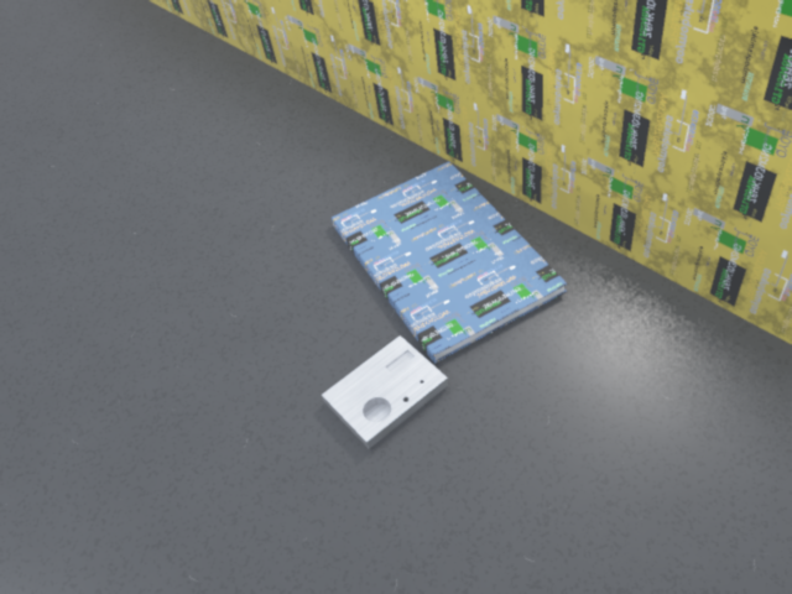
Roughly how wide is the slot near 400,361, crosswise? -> About 0.01 metres.
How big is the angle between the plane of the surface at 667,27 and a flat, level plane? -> About 90 deg.
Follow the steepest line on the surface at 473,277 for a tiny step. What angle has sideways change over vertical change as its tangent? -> About 90 deg.
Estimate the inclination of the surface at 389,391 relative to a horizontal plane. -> About 1 deg.
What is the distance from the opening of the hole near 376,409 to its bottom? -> About 0.01 metres.
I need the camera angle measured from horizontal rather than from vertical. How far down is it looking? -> About 50 deg.
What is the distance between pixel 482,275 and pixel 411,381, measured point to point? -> About 0.14 metres.
